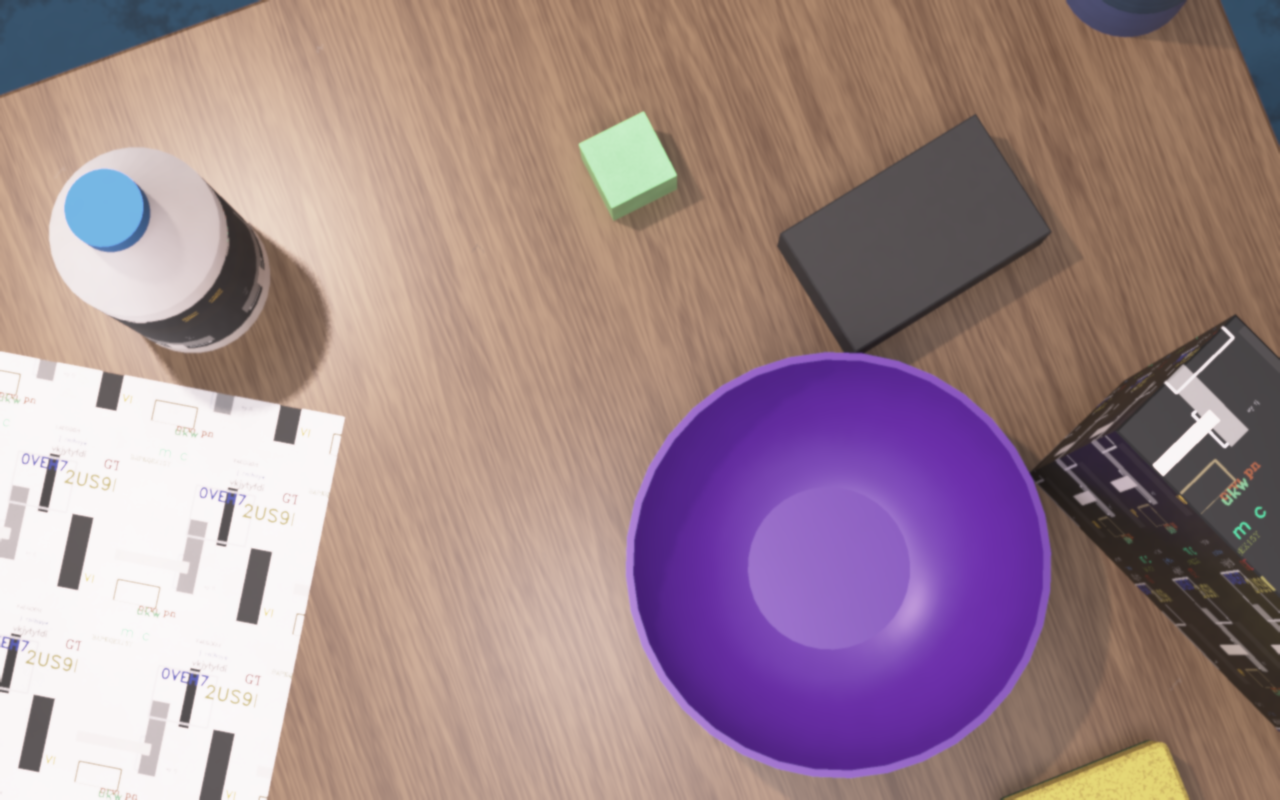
Looking at this photo, what's the depth of the block @ <628, 166> (cm)? No need to be exact. Spell it out.
=> One hundred five centimetres
So how far away from us is point <433, 714> in this picture (cm)? No need to be exact. Spell it out.
=> One hundred six centimetres
the depth at the bowl @ <838, 565> (cm)? No need to be exact. Spell it out.
=> One hundred six centimetres
Of the two, point <1201, 431> and point <1051, 191>, which one is farther back?
=> Point <1051, 191>
Camera-to-bottle @ <159, 250> range (cm)? No need to be exact. Spell it out.
=> Ninety-three centimetres
the depth at the box @ <913, 237> (cm)? No need to be exact. Spell it out.
=> One hundred four centimetres
how far is it the block @ <628, 166> to the bowl @ <838, 565>
Report lengths in cm. No need to be exact. Spell it out.
=> Twenty centimetres
